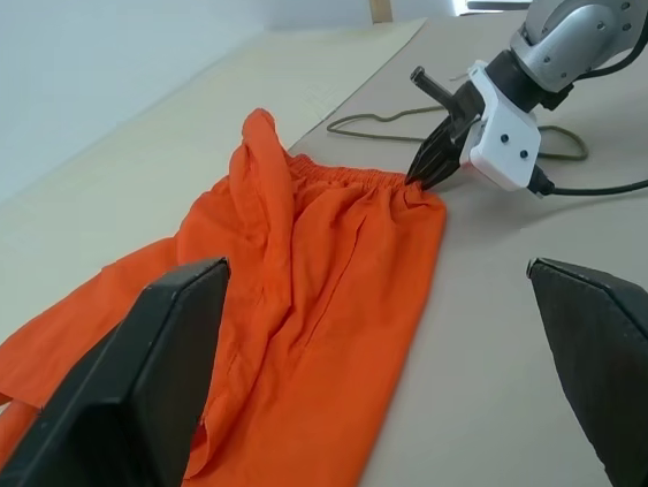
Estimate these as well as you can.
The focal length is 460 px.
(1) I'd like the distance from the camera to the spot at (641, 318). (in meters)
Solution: The camera is 0.068 meters from the spot at (641, 318).
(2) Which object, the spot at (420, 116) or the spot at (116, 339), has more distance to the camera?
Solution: I'd go with the spot at (420, 116).
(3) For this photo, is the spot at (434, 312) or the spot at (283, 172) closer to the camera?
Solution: I'd say the spot at (434, 312).
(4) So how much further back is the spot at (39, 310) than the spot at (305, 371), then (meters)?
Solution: Looks like 0.147 meters.
